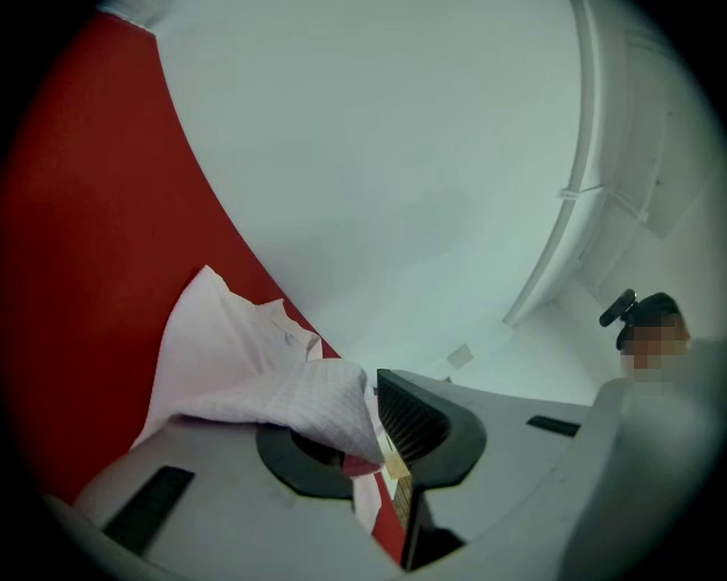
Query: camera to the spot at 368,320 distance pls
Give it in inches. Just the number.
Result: 24.9
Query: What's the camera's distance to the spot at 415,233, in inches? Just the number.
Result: 17.2
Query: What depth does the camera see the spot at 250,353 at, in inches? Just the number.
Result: 7.9
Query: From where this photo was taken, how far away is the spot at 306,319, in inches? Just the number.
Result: 20.4
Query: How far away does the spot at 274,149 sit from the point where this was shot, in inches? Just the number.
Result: 8.8
